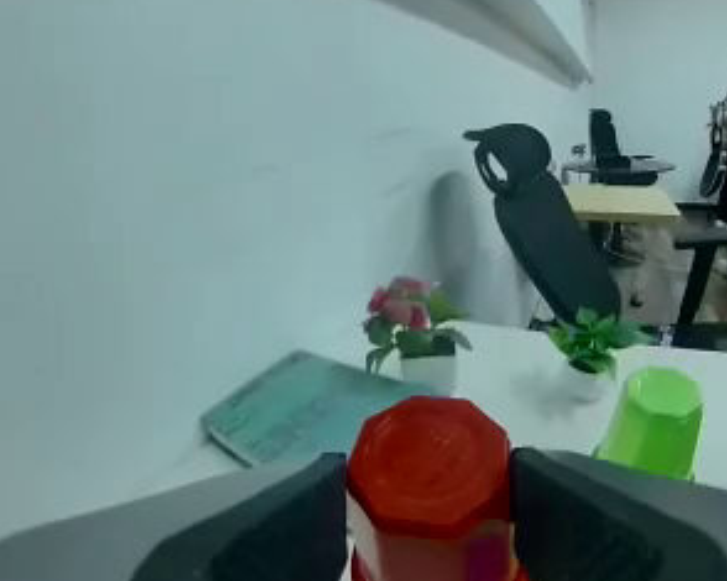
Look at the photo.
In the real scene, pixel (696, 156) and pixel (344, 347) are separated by 447.0 centimetres, point to point.
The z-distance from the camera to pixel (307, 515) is 7.9 centimetres.
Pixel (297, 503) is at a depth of 7.6 centimetres.
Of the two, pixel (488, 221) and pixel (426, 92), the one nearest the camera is pixel (426, 92).
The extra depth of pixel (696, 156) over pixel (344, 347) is 228.8 centimetres.
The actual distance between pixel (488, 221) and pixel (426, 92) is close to 52.4 centimetres.
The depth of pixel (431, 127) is 81.2 centimetres.
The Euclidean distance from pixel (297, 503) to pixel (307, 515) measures 0.6 centimetres.
